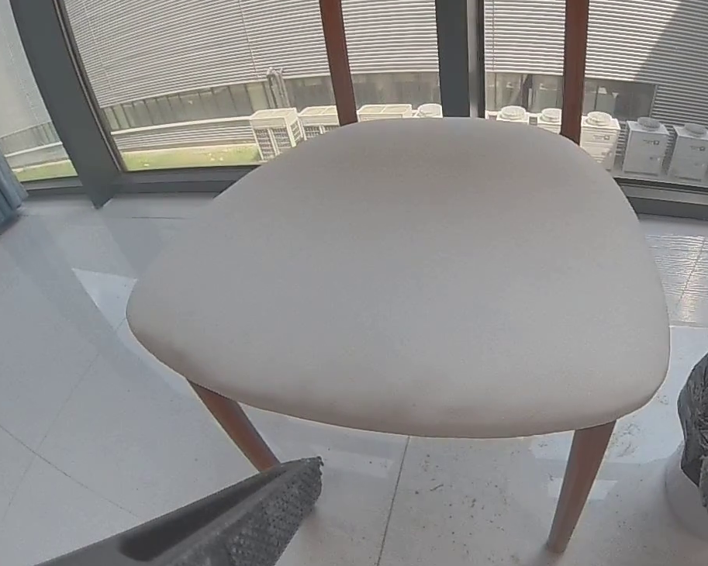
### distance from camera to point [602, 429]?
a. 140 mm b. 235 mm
b. 235 mm

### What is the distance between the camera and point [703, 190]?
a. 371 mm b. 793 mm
b. 793 mm

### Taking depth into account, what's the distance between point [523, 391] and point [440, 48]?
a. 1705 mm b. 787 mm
b. 787 mm

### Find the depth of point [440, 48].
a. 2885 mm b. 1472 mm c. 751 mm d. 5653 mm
c. 751 mm

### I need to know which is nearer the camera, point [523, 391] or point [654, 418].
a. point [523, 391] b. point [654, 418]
a. point [523, 391]

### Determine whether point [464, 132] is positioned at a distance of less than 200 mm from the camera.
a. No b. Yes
a. No

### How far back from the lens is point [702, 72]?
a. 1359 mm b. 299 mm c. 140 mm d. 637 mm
d. 637 mm

